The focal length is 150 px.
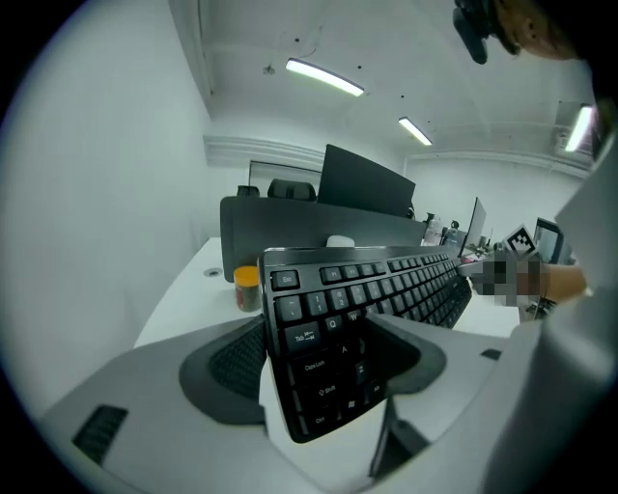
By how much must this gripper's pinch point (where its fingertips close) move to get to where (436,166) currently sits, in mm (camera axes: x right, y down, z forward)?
(3342, -2205, 2750)

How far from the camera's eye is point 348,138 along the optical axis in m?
2.996

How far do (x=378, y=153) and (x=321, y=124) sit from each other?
1.784 meters

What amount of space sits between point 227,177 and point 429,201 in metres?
4.695

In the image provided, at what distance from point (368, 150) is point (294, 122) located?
2.032 metres

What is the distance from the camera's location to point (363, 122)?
288.4 centimetres

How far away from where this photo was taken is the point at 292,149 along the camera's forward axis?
2661mm

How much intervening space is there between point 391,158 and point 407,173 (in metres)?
0.655

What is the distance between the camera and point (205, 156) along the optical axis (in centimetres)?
219.6

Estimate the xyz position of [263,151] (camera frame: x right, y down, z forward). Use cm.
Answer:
(-93.2, -189.0, 251.9)

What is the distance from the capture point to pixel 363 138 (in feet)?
10.207

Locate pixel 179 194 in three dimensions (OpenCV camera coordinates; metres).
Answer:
(-1.503, -0.609, 1.291)

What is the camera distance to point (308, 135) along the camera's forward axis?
8.984 ft

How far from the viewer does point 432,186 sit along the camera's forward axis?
9.899 feet

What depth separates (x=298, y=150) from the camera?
2.717 meters

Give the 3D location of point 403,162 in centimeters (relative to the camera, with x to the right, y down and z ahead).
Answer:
(291.4, -267.5, 377.4)

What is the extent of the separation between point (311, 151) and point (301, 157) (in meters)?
0.254

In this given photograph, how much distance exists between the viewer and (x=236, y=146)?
2.264 meters

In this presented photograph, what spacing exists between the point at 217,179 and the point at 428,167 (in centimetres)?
515.9
